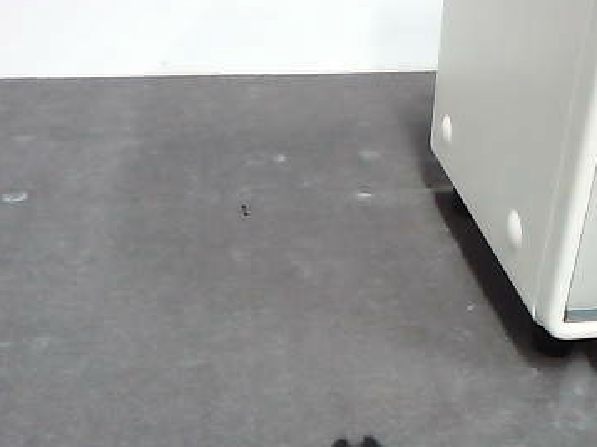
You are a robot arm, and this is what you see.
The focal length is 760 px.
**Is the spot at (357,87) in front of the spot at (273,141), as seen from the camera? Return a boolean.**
false

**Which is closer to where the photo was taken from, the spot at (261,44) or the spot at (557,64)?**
Should be the spot at (557,64).

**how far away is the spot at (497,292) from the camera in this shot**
39.7 centimeters.

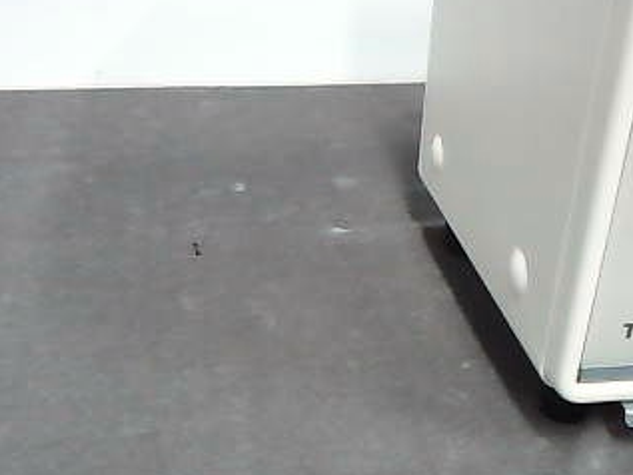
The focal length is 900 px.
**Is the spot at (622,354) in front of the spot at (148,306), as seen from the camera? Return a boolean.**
true

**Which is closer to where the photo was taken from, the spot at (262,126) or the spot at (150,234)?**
Should be the spot at (150,234).

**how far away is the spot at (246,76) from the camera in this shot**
73.7 centimeters.

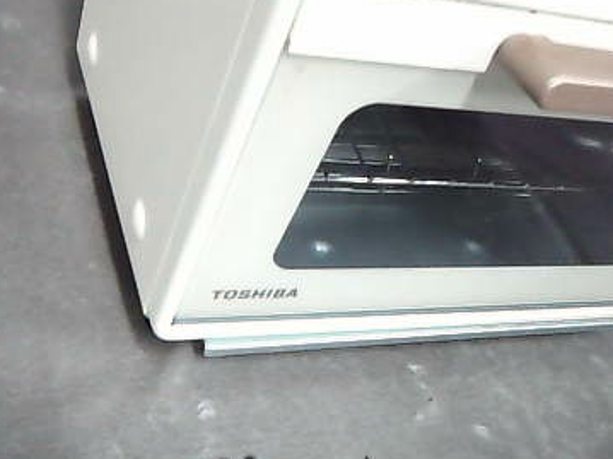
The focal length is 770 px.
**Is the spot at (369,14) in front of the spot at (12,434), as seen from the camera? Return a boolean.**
true

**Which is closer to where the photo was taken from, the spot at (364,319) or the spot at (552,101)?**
Should be the spot at (552,101).

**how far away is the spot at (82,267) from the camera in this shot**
38.2 centimeters.

